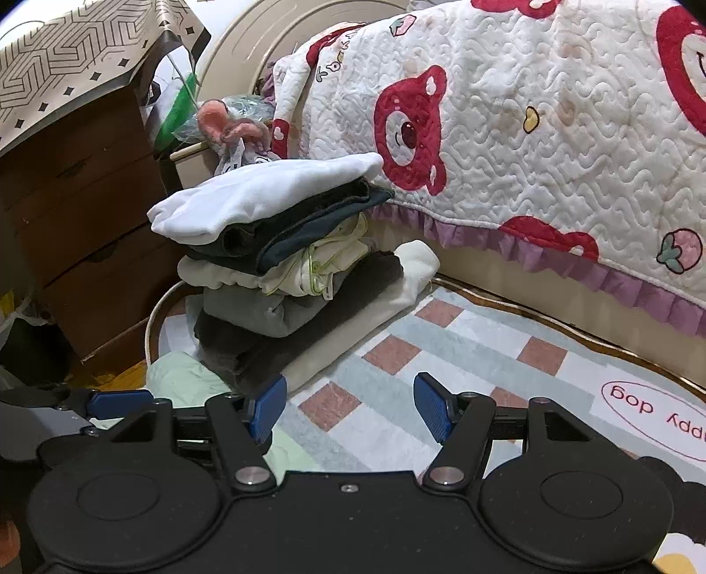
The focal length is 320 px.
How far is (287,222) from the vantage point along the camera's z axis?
0.41 metres

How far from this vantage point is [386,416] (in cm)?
42.6

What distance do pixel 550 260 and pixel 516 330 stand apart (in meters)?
0.13

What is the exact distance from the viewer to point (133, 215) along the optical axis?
0.54 meters

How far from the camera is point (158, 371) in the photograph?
0.53 meters

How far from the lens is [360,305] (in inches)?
20.79

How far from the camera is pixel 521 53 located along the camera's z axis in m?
0.32

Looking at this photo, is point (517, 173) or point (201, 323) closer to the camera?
point (517, 173)

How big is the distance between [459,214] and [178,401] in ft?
1.84

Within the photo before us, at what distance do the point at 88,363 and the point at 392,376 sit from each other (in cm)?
66.6

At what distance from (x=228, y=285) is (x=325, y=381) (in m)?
0.21

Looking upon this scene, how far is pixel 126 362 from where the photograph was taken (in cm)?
64.9

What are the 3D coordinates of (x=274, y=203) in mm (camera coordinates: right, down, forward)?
(-85, -125, 374)

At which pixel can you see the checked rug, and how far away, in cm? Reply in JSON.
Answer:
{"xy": [397, 362], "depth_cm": 50.4}

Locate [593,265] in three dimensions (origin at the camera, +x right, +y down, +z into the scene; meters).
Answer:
(0.367, -0.064, 0.387)

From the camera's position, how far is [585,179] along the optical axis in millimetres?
342

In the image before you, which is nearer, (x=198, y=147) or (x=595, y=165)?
(x=595, y=165)

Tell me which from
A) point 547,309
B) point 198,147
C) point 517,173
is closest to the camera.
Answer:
point 517,173
